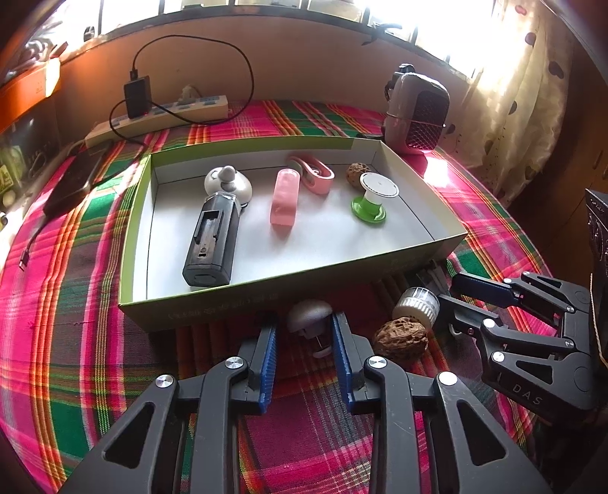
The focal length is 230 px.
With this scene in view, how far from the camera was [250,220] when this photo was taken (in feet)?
0.57

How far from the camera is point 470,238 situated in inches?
8.41

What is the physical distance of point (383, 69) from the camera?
1.276ft

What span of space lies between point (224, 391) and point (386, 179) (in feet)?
0.62

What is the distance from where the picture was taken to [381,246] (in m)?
0.18

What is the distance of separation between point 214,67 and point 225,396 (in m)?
0.50

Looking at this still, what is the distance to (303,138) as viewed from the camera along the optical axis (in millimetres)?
204

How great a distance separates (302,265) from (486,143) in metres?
0.73

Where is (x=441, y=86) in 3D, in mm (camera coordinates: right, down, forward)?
(210, -262, 239)

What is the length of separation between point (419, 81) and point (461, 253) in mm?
238

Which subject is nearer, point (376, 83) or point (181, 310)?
point (181, 310)

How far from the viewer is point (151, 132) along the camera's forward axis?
26.8 centimetres

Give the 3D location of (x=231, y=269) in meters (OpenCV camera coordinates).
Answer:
(-0.043, 0.007, 0.135)

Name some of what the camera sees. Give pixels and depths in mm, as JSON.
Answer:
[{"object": "green tray", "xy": [213, 308], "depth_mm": 108}, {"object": "little white-lidded jar", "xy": [416, 304], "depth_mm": 121}, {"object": "green-and-white spool", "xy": [374, 200], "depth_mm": 180}, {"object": "white round gadget", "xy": [227, 182], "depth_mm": 165}, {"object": "black battery-like block", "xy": [213, 239], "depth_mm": 130}, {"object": "pink case", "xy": [284, 203], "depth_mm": 160}]

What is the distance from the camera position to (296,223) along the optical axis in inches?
7.05

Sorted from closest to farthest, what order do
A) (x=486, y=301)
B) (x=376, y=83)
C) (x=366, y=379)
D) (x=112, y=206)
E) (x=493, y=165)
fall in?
(x=366, y=379) < (x=486, y=301) < (x=112, y=206) < (x=376, y=83) < (x=493, y=165)

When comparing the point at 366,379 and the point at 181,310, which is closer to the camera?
the point at 366,379

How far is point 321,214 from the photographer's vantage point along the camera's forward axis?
19.0 cm
